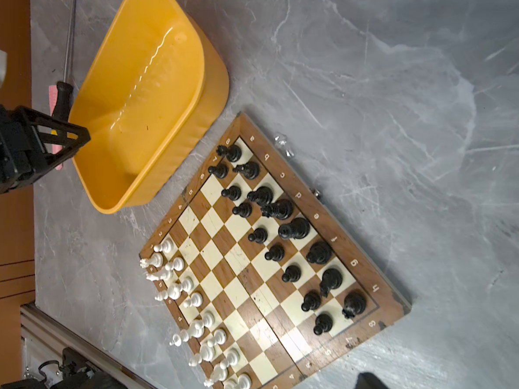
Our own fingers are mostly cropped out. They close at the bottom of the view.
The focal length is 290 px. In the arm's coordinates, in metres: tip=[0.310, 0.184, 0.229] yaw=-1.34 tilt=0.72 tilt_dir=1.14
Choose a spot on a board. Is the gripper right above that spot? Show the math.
Board: pixel (254, 303)
Going straight down, the gripper lands at: (359, 270)
Gap right in the picture ≈ -0.105 m
Gap up in the picture ≈ -0.046 m
Picture right, in the arm's axes = (cos(yaw), sin(yaw)) = (cos(-1.34), sin(-1.34)) = (0.229, -0.973)
Picture up, in the arm's axes = (-sin(yaw), cos(yaw)) = (0.973, 0.229)
Move = gap right × picture right + gap up × picture up = -0.105 × (0.229, -0.973) + (-0.046) × (0.973, 0.229) = (-0.069, 0.092) m
Target = tip + move = (0.310, 0.184) + (-0.069, 0.092) = (0.241, 0.276) m
Distance to move = √((-0.069)² + 0.092²) = 0.115 m
Lined up (within 0.02 m)? 0.115 ≥ 0.02, so no
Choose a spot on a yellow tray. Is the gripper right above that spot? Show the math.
Yellow tray: pixel (152, 93)
Going straight down, the gripper lands at: (359, 270)
Gap right in the picture ≈ -0.269 m
Gap up in the picture ≈ 0.200 m
Picture right, in the arm's axes = (cos(yaw), sin(yaw)) = (cos(-1.34), sin(-1.34)) = (0.229, -0.973)
Picture up, in the arm's axes = (-sin(yaw), cos(yaw)) = (0.973, 0.229)
Move = gap right × picture right + gap up × picture up = -0.269 × (0.229, -0.973) + 0.200 × (0.973, 0.229) = (0.133, 0.308) m
Target = tip + move = (0.310, 0.184) + (0.133, 0.308) = (0.443, 0.492) m
Distance to move = √(0.133² + 0.308²) = 0.335 m
Lined up (within 0.02 m)? 0.335 ≥ 0.02, so no
